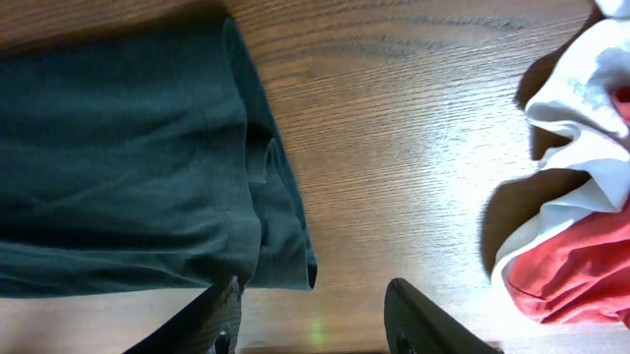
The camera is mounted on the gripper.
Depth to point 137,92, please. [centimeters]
16.5 centimetres
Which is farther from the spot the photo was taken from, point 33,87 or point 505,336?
point 505,336
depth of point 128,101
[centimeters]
17.0 centimetres
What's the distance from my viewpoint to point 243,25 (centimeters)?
15.0 centimetres
